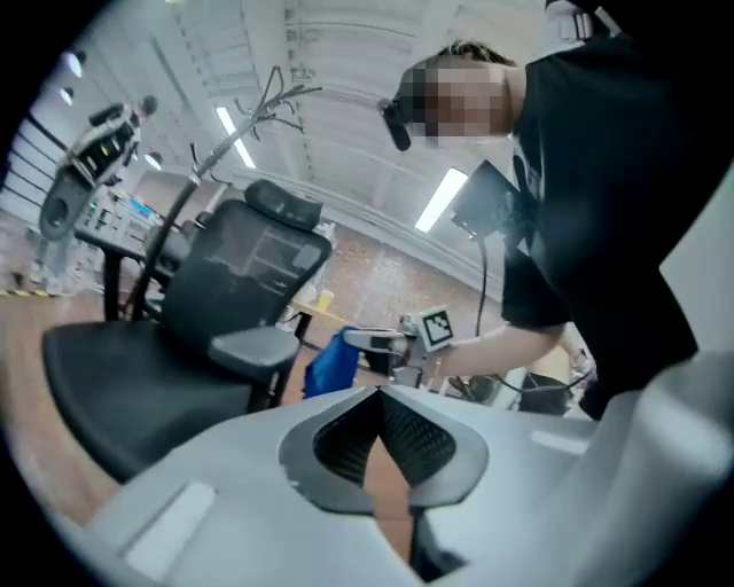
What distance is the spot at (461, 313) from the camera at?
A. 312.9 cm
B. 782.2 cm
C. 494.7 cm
A
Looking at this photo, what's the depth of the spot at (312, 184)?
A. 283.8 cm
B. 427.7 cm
A
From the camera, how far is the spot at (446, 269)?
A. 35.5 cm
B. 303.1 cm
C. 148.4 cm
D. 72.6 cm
B
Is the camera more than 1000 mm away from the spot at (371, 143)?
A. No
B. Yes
B
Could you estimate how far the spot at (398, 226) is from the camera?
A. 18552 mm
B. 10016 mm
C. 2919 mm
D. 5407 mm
C
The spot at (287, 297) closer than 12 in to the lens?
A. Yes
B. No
B
